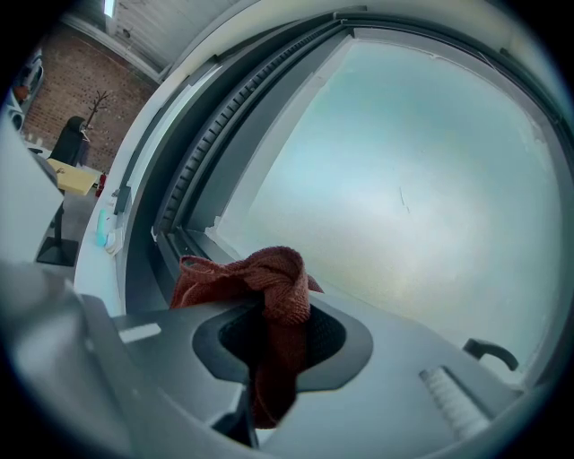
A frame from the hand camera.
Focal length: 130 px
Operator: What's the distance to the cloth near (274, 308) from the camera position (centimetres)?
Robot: 7.1 cm.
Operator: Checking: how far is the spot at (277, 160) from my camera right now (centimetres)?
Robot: 19.3 cm.
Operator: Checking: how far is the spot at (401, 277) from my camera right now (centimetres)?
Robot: 10.8 cm.
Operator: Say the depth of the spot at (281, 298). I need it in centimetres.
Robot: 7.3 cm.
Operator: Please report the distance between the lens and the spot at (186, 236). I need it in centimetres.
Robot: 15.9 cm.
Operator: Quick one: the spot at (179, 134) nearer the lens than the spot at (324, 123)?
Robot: Yes.
